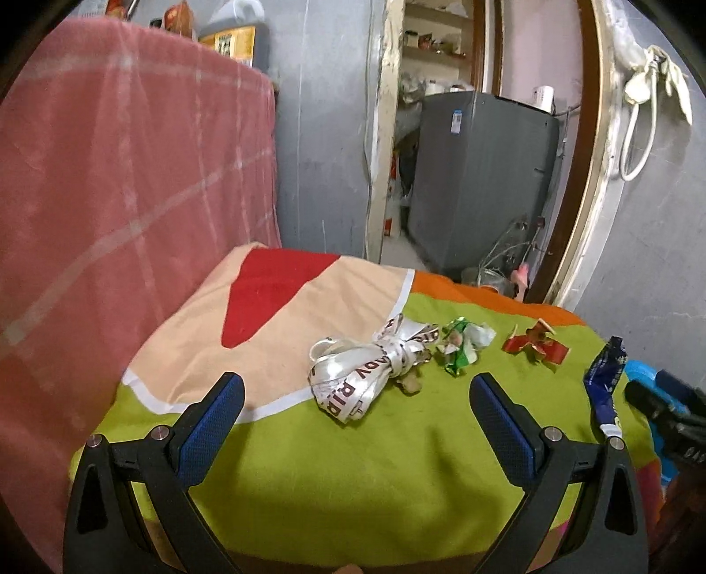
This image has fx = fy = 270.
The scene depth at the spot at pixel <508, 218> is 38.9 inches.
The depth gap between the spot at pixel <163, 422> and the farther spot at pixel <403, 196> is 53.9 inches.
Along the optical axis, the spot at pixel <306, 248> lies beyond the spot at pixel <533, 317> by 14.4 inches.
